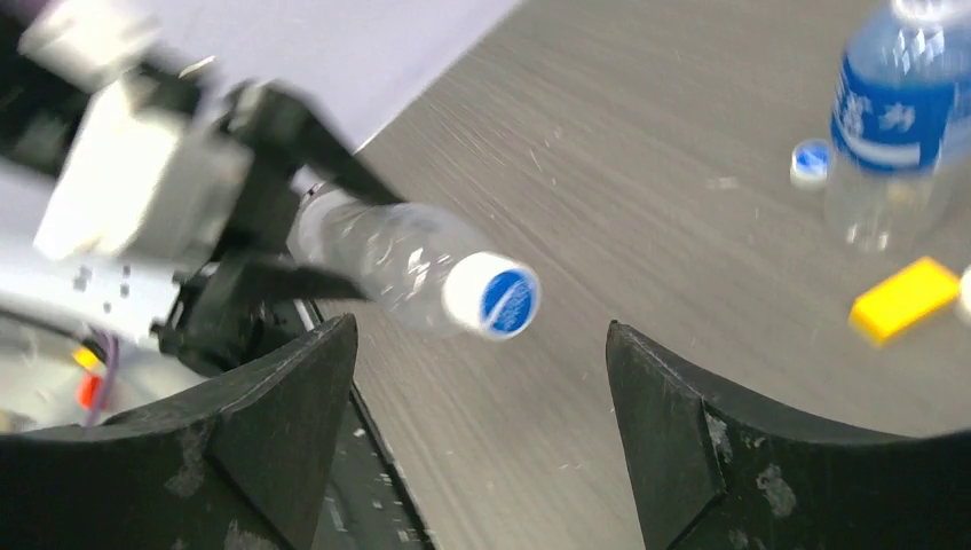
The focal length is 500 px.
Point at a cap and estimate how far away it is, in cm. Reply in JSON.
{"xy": [490, 292], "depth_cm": 17.9}
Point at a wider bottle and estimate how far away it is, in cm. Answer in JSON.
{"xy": [419, 260], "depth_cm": 21.4}
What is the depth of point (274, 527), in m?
0.096
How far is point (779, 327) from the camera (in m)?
0.349
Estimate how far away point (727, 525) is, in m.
0.074
